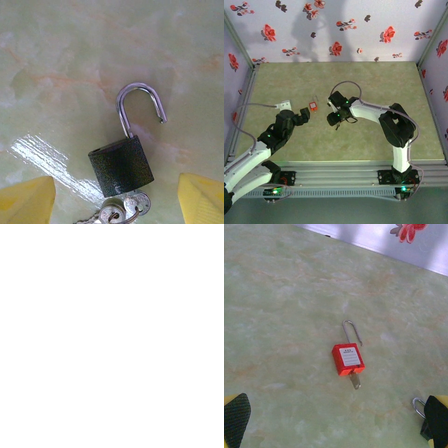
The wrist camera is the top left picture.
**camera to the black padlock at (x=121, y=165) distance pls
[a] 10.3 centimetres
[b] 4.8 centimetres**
a

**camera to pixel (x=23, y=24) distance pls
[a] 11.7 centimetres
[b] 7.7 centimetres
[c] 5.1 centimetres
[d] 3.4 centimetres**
a

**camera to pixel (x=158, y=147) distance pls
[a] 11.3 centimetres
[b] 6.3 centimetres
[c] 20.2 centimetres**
a

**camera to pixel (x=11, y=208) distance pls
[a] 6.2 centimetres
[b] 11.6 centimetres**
a

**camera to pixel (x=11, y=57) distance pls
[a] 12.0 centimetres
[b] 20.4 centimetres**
a

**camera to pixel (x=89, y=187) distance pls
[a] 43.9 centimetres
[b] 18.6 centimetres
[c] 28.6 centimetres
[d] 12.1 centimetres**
d

